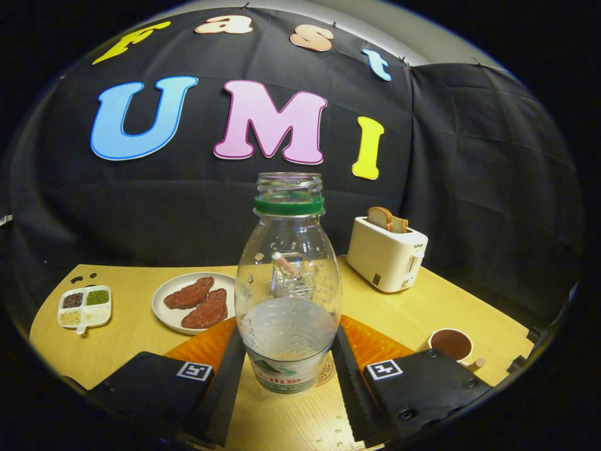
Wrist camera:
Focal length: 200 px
In this image, which is closer: the white toaster located at column 386, row 254 or the white plate located at column 172, row 318?
The white plate

What's the depth to the point at column 375, row 169? Measure in centimetres.
77.1cm

Of the two, the point at column 343, row 321 and the point at column 417, row 153, which one is farther back?
The point at column 417, row 153

From the white plate located at column 172, row 318, how far is the white toaster located at column 386, row 254? Measure in centimetres.
45.3cm

is the point at column 368, row 245 more distant from the lens than the point at column 398, row 272
(yes/no)
Yes

